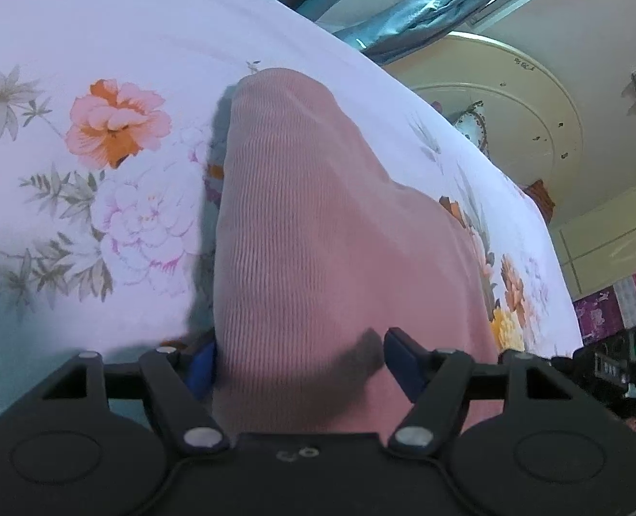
1. What's the distance from my viewpoint to the point at x=616, y=238 in m? Digits only.
1.96
2. the camera and the point at x=161, y=134 less than 0.3 meters apart? (yes/no)
yes
3. what depth is the point at x=591, y=133 at
Use m. Digits only.
1.49
4. Say how far the point at x=271, y=189 is from the point at x=175, y=20. Use m. Digits only.
0.17
5. Work out how far the point at x=582, y=126 is from the camera's viewpoint. Use m. Digits only.
1.45
6. By what amount is the point at x=614, y=296 deeper than the point at x=271, y=189 in m? Digits only.
1.63
